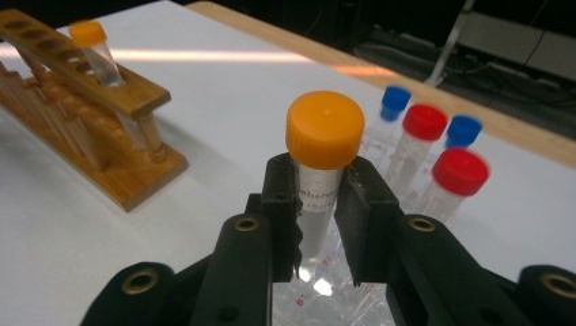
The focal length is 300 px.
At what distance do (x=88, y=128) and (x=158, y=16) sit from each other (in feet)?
1.071

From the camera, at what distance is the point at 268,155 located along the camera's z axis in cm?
30.4

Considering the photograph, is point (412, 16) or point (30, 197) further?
point (412, 16)

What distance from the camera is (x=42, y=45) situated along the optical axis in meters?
0.266

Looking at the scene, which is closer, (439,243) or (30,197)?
(439,243)

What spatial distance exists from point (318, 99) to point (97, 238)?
9.27 inches

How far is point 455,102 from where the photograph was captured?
0.432m

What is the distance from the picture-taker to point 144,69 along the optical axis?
0.403 m

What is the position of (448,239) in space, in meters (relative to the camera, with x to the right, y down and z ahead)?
(0.035, 0.017, 0.064)

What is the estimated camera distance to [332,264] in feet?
0.502

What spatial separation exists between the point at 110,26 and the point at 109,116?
27.4cm

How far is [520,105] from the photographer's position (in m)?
1.555

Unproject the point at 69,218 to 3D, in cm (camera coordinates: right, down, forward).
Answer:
(-17.7, 4.5, 23.9)

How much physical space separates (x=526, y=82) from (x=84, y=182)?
2.213m

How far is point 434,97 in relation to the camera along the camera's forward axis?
17.25 inches

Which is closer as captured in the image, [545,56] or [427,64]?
[545,56]

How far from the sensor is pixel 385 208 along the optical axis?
0.239 feet

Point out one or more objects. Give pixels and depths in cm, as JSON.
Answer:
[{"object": "orange-capped tube", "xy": [322, 163], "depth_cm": 6.7}]
